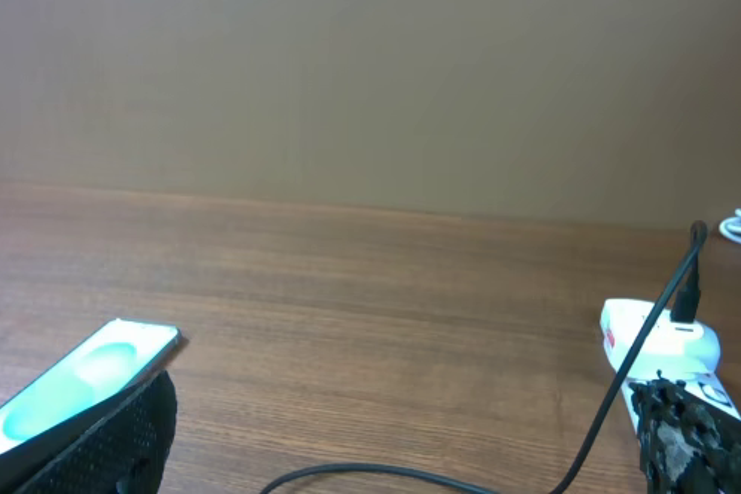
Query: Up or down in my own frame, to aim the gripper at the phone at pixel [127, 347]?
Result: Down
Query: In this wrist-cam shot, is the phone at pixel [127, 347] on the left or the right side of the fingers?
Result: Left
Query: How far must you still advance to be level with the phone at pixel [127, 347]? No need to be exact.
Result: 9 in
